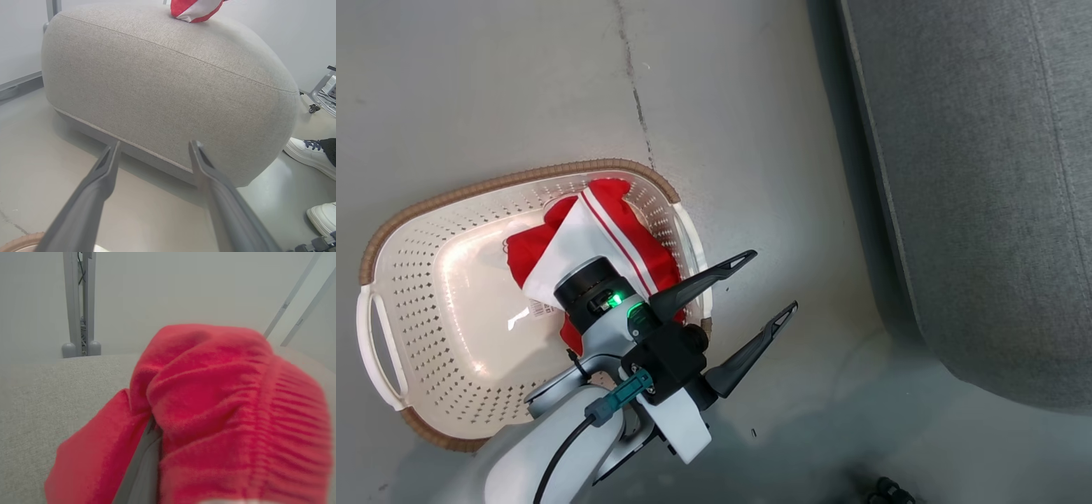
1. does point (x=274, y=219) sit closer to the lens than the seat at (x=164, y=80) does
No
2. Distance of point (x=39, y=171) from camera < 800 millimetres?
Yes
3. distance from camera to point (x=131, y=161)? Tell me briefly.
Estimated at 480 millimetres.
